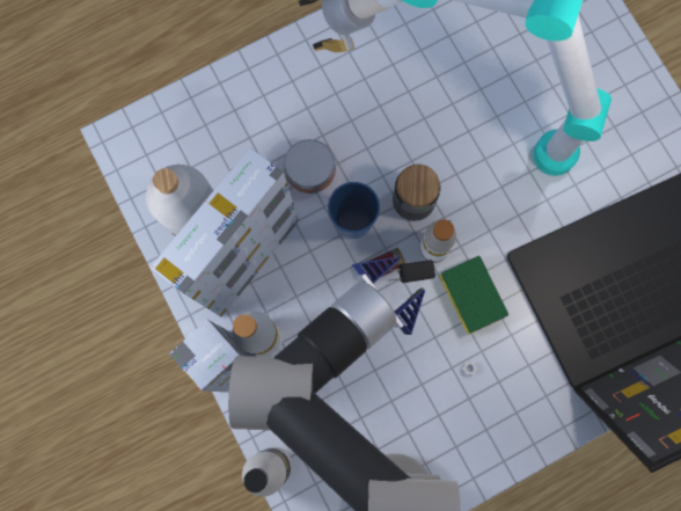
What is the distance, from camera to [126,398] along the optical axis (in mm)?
2020

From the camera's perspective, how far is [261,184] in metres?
1.041

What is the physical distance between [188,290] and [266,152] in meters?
0.399

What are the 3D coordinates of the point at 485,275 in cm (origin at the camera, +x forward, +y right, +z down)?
(127.6, 23.2, 3.1)

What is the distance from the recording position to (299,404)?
3.101ft

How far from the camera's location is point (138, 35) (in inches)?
86.34

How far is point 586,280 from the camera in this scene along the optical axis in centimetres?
129.0

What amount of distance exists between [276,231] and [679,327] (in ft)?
2.167

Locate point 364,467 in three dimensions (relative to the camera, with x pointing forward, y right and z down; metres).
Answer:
(0.886, 0.026, 0.234)

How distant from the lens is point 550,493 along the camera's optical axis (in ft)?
6.422

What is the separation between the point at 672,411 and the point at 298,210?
2.136 feet

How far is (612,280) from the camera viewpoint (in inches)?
50.70

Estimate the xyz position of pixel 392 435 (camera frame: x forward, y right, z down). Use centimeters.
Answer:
(126.4, 8.1, 28.3)

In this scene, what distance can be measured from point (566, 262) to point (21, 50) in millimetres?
1622

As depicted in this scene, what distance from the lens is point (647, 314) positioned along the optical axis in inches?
50.27

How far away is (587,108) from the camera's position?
108.8 cm

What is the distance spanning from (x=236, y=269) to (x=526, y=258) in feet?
1.542
